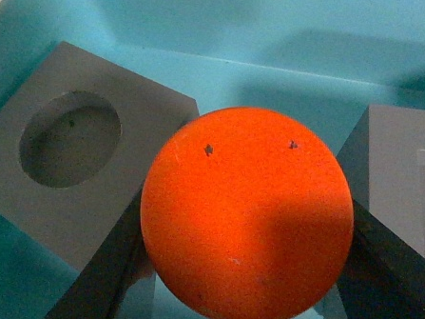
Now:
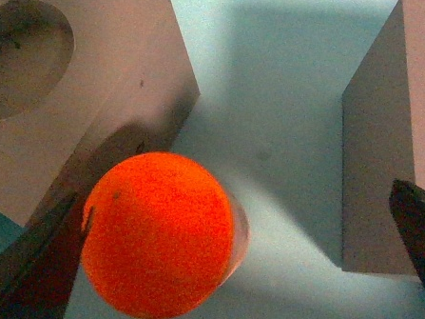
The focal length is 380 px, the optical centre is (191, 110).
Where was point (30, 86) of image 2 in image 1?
[84, 160]
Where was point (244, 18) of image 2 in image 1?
[248, 96]
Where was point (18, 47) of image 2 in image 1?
[71, 125]
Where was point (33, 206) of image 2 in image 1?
[91, 258]
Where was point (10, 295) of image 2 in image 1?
on the gripper
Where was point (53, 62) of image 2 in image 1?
[102, 142]
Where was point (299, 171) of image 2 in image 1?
hidden
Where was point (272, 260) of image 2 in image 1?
hidden
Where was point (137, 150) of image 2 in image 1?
hidden
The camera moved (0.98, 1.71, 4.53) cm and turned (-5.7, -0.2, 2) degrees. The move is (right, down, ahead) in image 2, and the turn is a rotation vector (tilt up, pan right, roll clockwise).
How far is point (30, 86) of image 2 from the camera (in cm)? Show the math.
Match in image 1: (84, 160)
Lens distortion: small
Corrected for the turn = (84, 160) rotated by (5.7, 0.2, -2) degrees = (87, 126)
Parallax in x = 87 - 30 = 57 px
Pixels from centre = 87 - 191 = -104 px
Depth = (focal length * move right - pixels from centre * move ahead) / parallax = (380 * 0.98 - (-104) * 4.53) / 57 = (372.4 - (-471.12)) / 57 = 843.52 / 57 = 14.8 cm
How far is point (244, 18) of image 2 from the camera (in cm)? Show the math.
Match in image 1: (248, 96)
Lens distortion: small
Corrected for the turn = (248, 96) rotated by (5.7, 0.2, -2) degrees = (249, 56)
Parallax in y = 56 - 18 = 38 px
Pixels from centre = 56 - 110 = -54 px
Depth = (focal length * move down - pixels from centre * move ahead) / parallax = (380 * 1.71 - (-54) * 4.53) / 38 = (649.8 - (-244.62)) / 38 = 894.42 / 38 = 23.5 cm
